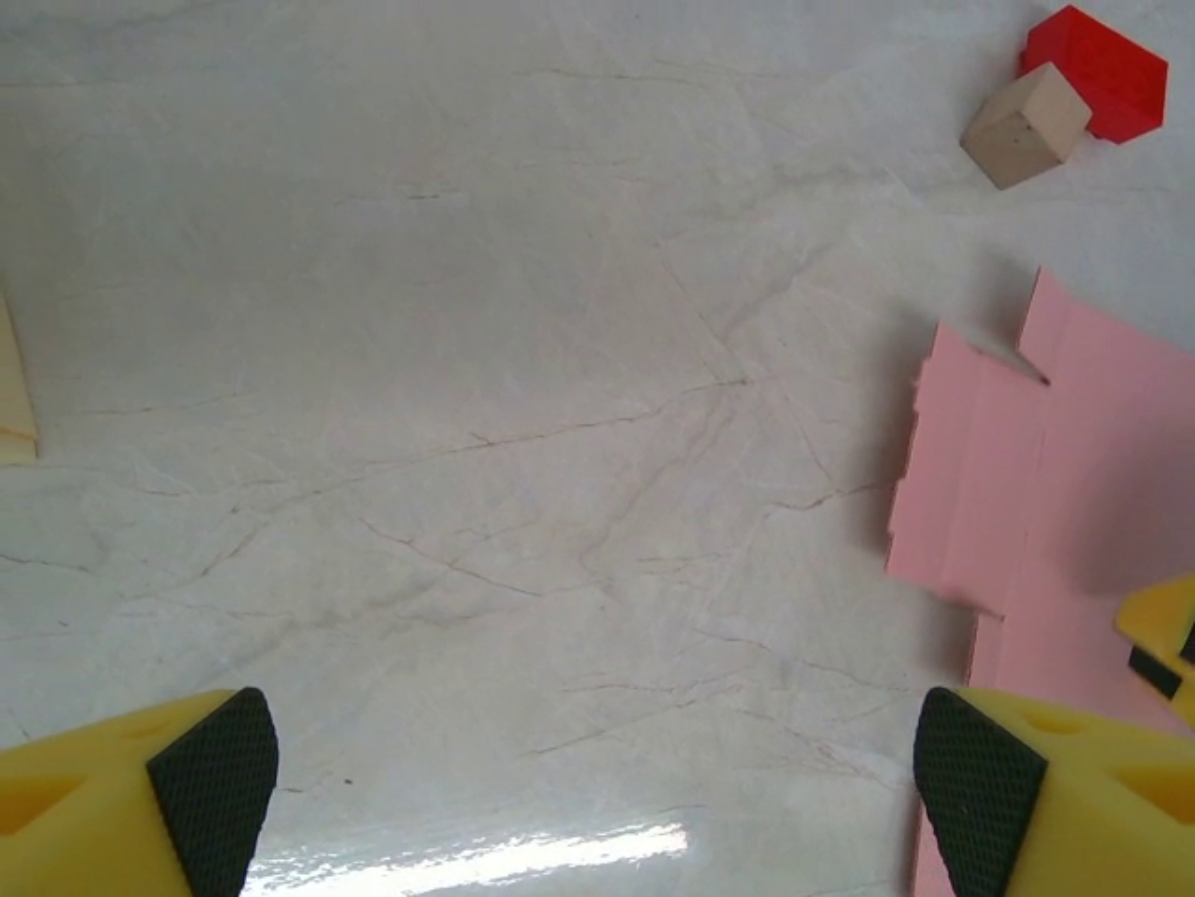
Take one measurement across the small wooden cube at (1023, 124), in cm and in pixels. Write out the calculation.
Actual size ~ 3.8 cm
Edge pixels: (998, 94), (1057, 163)
Apparent size = sqrt((1057 - 998)**2 + (163 - 94)**2) = 91 px
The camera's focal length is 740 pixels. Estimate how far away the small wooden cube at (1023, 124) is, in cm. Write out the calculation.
Depth = focal length * actual size / apparent size = 740 * 3.8 / 91 = 30.9 cm
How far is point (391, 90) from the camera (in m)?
0.228
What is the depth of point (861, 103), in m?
0.293
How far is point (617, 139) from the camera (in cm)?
25.4
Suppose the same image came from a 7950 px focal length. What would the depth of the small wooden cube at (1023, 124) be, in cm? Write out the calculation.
Depth = focal length * actual size / apparent size = 7950 * 3.8 / 91 = 332.0 cm
